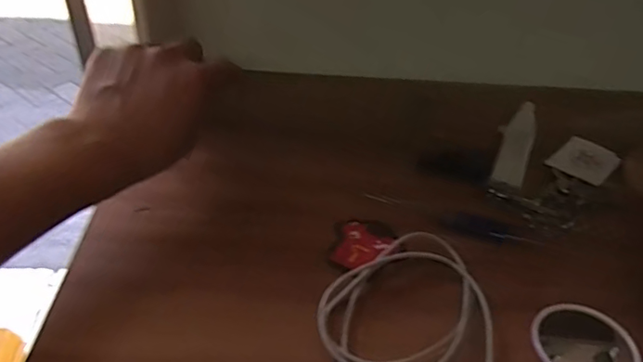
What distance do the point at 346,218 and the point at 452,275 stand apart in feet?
0.303

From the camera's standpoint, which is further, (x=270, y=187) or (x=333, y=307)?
(x=270, y=187)

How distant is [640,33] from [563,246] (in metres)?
0.478

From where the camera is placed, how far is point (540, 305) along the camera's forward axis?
361mm

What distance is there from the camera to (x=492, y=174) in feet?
1.542

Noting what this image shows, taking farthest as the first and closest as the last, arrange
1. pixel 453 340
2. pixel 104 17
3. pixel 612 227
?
1. pixel 104 17
2. pixel 612 227
3. pixel 453 340

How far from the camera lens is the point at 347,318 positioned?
338 mm

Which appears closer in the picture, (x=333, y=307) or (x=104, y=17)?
(x=333, y=307)

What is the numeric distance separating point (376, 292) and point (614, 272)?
167 millimetres

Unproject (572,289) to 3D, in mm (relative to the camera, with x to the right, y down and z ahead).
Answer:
(173, 76, 368)

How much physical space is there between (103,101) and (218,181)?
3.84 inches

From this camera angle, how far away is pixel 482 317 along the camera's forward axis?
0.343m

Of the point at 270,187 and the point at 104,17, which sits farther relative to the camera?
the point at 104,17

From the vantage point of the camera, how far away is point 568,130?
549 mm

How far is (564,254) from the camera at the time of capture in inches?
15.41

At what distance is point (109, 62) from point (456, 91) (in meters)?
0.351

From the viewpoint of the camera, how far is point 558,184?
0.459m

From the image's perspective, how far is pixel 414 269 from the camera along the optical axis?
37.5 cm

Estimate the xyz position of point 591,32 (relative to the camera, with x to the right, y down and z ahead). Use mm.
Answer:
(364, -195, 762)

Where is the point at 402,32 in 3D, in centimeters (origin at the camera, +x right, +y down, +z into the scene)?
(11.1, -20.2, 77.4)

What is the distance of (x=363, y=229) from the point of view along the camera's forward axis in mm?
408

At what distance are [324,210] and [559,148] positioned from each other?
0.247 metres

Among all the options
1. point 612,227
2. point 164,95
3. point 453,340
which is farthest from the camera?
point 612,227
